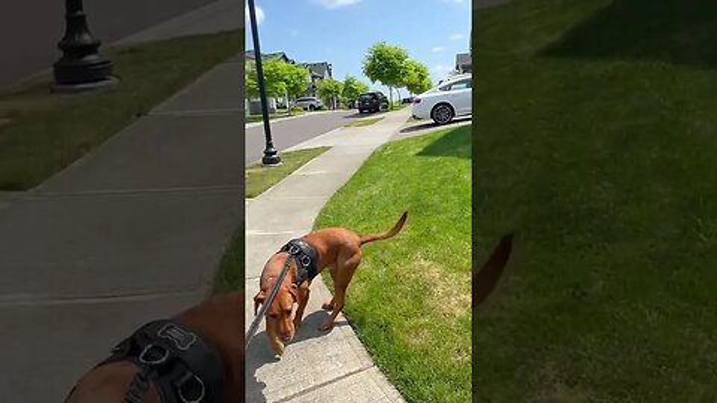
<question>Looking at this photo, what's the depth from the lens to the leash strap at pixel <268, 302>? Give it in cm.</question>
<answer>approx. 402 cm</answer>
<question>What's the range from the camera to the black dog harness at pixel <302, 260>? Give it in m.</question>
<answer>approx. 4.20 m</answer>
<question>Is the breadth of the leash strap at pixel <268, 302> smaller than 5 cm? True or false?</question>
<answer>true</answer>
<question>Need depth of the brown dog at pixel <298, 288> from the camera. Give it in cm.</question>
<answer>approx. 430 cm</answer>
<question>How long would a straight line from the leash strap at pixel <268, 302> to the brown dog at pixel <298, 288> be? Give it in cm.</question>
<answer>approx. 31 cm</answer>
